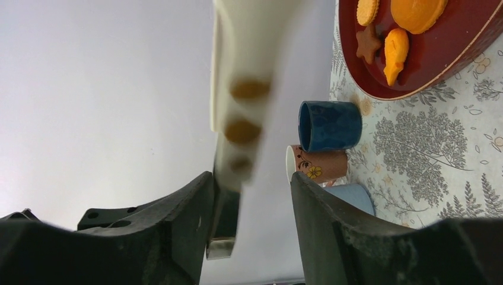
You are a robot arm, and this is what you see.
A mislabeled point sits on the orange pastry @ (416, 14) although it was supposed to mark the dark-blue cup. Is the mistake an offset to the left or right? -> right
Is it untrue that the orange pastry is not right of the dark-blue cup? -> yes
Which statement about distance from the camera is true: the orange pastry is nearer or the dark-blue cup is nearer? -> the orange pastry is nearer
